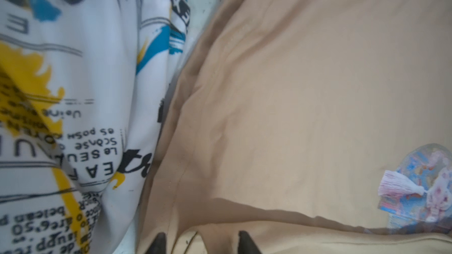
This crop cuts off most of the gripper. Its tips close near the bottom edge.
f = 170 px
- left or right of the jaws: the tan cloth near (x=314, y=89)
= right
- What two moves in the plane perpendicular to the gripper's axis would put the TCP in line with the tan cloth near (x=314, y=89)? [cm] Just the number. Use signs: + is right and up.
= 9.2, 6.5
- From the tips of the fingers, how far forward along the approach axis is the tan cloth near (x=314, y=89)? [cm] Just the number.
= 8.0
